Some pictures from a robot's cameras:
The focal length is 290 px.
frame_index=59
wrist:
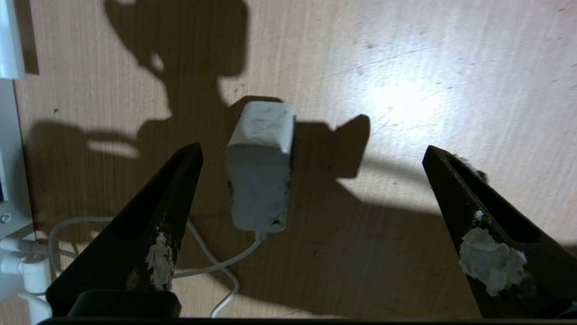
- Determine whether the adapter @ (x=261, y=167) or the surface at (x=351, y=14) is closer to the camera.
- Closer: the adapter @ (x=261, y=167)
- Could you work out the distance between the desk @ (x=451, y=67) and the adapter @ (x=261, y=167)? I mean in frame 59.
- About 13.0 centimeters.
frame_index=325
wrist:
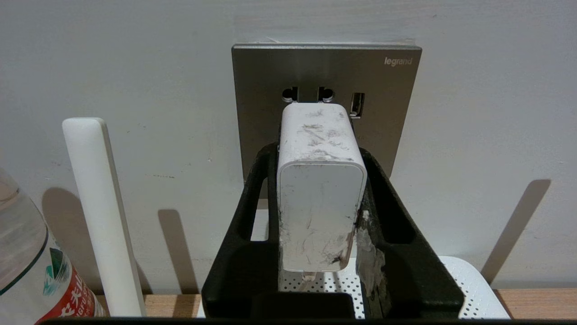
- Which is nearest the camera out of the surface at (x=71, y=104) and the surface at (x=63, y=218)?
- The surface at (x=71, y=104) is in front.
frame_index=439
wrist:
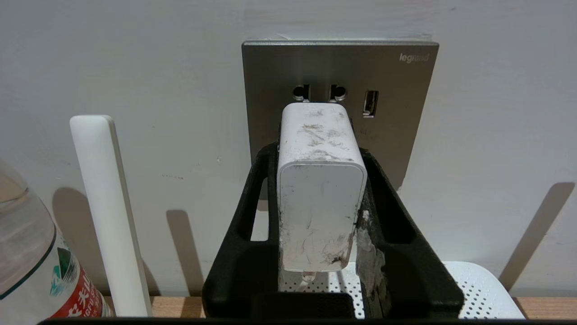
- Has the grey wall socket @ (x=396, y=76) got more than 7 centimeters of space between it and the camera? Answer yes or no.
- Yes.
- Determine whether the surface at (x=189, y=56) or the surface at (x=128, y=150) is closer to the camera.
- Looks like the surface at (x=189, y=56).
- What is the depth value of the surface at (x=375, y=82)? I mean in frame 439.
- Estimated at 13.2 centimeters.
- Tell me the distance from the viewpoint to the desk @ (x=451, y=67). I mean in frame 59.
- 17.4 centimeters or so.
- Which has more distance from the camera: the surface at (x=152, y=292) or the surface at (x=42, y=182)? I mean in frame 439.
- The surface at (x=152, y=292) is further.
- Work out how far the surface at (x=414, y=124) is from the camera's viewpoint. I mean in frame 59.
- About 18.4 centimeters from the camera.
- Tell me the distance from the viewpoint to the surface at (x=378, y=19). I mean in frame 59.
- The depth is 16.7 centimeters.
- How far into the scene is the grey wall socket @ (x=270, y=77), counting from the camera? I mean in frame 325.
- Depth: 13.3 centimeters.
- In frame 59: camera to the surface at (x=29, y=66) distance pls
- It's 19.1 centimeters away.
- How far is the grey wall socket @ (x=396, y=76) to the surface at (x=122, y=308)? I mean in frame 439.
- The distance is about 15.5 centimeters.
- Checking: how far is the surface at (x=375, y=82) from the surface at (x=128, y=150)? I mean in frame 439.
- Best guess: 13.5 centimeters.
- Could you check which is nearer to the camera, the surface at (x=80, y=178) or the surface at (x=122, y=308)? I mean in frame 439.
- The nearer one is the surface at (x=122, y=308).
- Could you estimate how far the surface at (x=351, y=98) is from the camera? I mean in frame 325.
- Around 14.0 centimeters.
